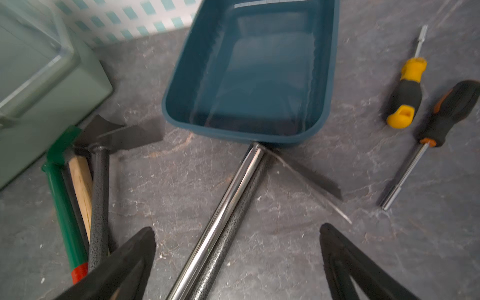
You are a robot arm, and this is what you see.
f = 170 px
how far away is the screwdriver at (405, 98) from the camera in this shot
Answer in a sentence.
The distance from the camera to the screwdriver at (405, 98) is 22.7 centimeters.
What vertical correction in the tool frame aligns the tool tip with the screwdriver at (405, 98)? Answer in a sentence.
The up/down move of the end effector in its own frame that lines it up with the screwdriver at (405, 98) is 4.1 centimeters up.
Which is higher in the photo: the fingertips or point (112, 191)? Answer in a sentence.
Point (112, 191) is higher in the photo.
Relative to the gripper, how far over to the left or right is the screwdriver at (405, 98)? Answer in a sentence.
Taken left-right from the claw, the screwdriver at (405, 98) is located 22.8 centimeters to the right.
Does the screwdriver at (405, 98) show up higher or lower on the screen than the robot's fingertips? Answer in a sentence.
The screwdriver at (405, 98) is higher in the shot.
